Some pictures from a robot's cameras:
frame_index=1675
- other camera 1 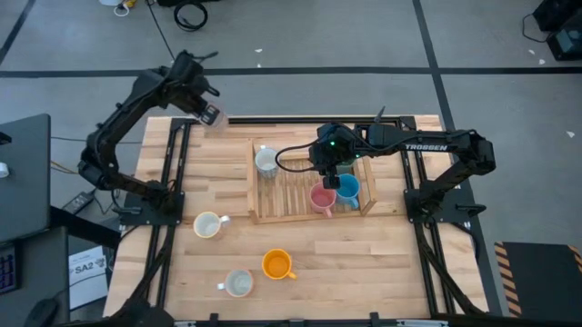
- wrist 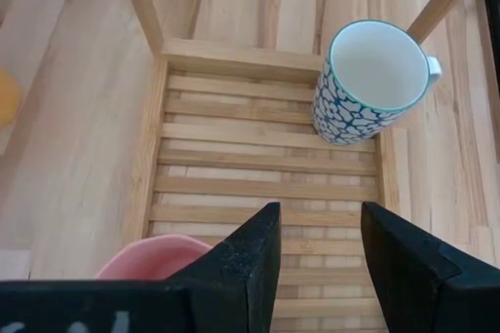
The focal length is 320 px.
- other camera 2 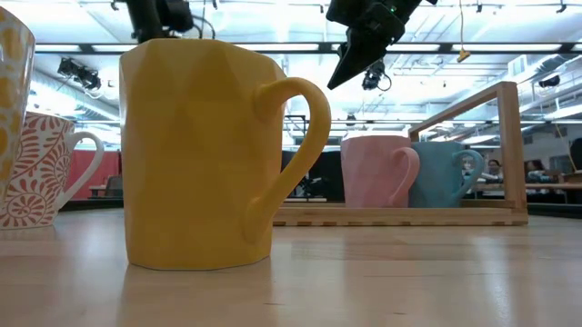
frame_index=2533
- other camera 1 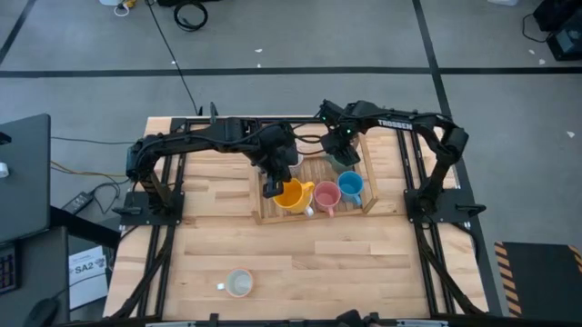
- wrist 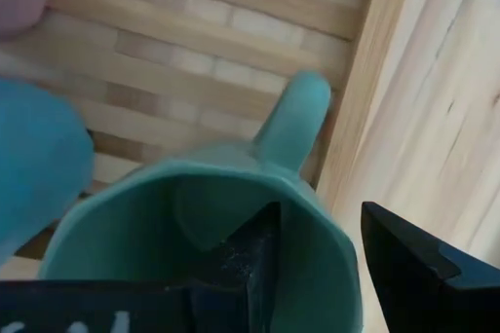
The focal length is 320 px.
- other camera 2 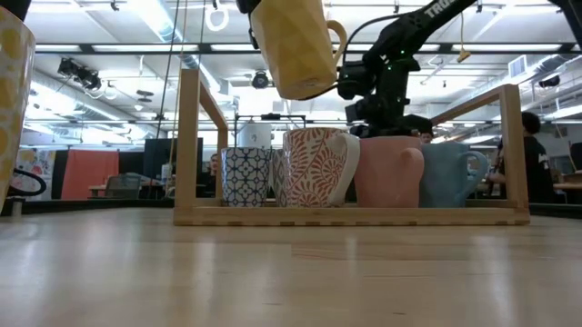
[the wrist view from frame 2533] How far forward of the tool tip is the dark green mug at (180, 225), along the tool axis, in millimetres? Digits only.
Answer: 35
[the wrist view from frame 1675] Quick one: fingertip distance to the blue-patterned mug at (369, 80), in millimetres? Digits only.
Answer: 169
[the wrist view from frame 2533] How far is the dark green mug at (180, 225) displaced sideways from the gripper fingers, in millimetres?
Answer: left by 65
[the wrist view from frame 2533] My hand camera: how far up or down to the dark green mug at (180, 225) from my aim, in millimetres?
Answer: down by 26
